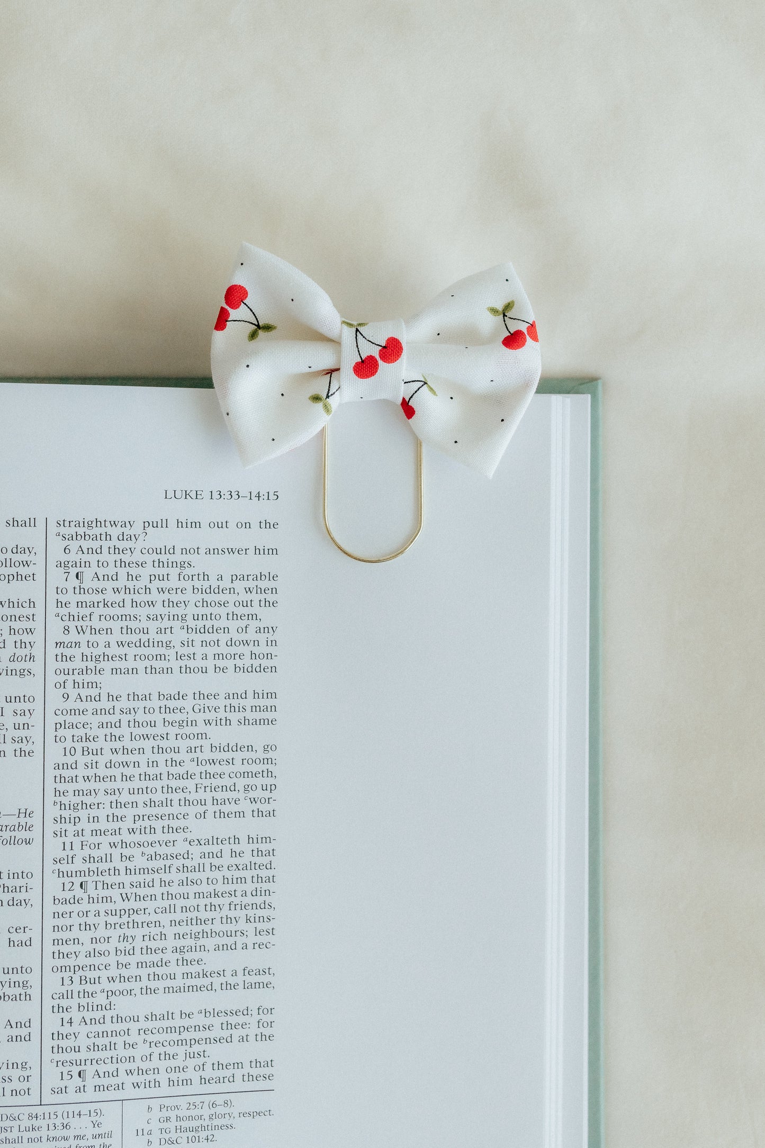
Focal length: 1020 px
How broad is the metal clip loop at x=360, y=556?
Options: 13 mm | 24 mm
=> 24 mm
Grasp planning: width of the bow knot center?
Options: 13 mm | 28 mm
=> 13 mm
depth of the metal clip loop at x=360, y=556
Options: 126 mm | 214 mm
=> 214 mm
What is the length of the white fabric bow at x=372, y=360 at its widest or tallest, whichever is longer?
Options: 67 mm | 101 mm
=> 67 mm
